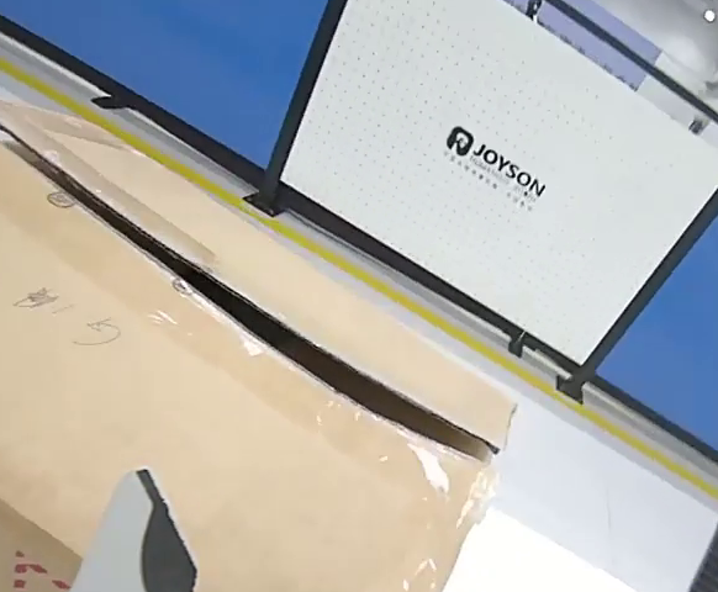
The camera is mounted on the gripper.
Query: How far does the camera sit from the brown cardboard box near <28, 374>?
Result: 0.7 ft
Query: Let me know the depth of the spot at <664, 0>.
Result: 26.1 ft
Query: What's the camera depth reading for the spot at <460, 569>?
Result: 1.4 ft
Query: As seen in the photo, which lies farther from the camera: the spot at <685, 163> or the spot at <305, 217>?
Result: the spot at <305, 217>
